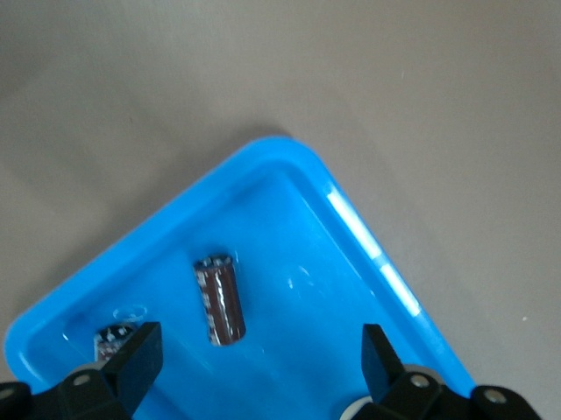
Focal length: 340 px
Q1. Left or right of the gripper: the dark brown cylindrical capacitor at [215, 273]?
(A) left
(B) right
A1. (A)

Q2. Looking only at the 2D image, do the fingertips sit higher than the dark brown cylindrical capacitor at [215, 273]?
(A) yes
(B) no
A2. (B)

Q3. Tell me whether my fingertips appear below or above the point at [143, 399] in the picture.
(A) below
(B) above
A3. (B)

